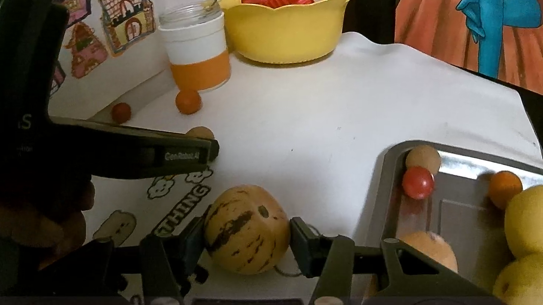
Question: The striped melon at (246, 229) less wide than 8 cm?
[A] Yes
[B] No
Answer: A

